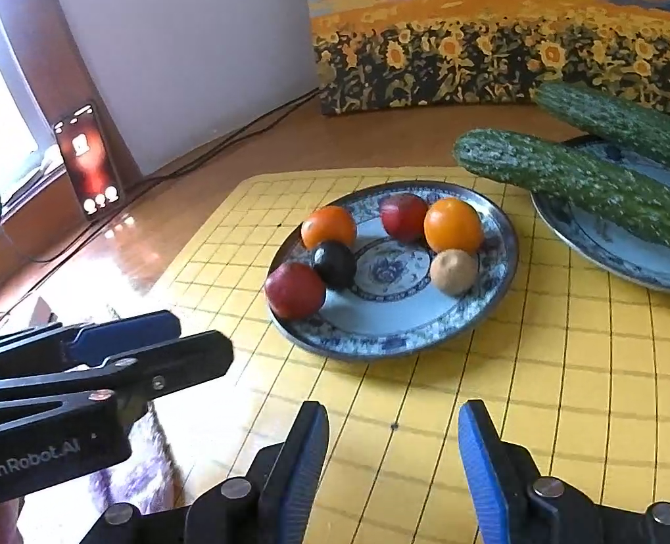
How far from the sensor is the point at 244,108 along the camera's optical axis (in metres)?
0.550

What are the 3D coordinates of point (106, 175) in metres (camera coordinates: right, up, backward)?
(-0.322, 0.138, -0.493)

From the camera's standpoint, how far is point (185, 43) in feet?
1.545

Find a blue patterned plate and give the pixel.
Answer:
(487, 300)

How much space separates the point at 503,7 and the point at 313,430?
0.433 m

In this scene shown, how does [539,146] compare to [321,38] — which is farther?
[321,38]

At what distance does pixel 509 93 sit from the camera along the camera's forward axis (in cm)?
37.4

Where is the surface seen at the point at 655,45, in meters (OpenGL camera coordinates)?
(0.314, 0.249, -0.270)

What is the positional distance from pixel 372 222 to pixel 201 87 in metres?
0.399

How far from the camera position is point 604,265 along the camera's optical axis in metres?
0.170

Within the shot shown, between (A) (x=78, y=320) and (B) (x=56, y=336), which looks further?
(A) (x=78, y=320)

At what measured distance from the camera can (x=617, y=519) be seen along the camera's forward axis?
0.057 metres

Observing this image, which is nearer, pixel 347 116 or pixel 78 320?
pixel 78 320

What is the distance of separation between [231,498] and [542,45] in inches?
17.69

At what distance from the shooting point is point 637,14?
0.265 meters

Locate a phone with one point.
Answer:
(89,172)

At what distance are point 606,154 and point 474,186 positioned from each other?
112 mm

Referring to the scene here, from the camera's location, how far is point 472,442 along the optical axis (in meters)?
0.093

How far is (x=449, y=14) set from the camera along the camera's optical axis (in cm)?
36.1
